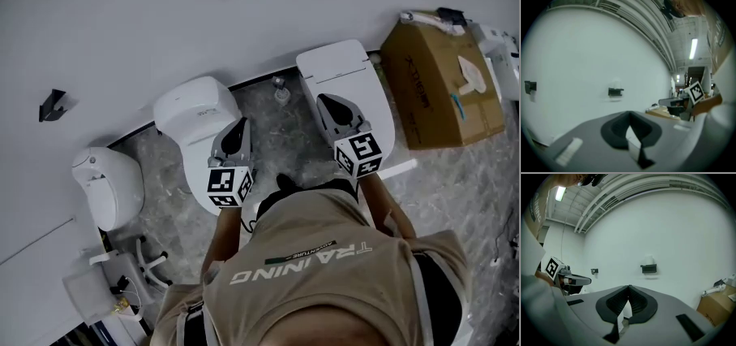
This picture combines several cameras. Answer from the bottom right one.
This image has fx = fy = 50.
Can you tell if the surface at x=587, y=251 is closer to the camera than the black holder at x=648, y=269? nope
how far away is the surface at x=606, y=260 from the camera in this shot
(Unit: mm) 885 mm
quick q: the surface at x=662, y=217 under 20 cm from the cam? nope
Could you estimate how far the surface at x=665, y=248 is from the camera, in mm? 493 mm
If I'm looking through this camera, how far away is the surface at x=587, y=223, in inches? 55.0 in
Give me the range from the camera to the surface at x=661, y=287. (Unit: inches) 18.9 in
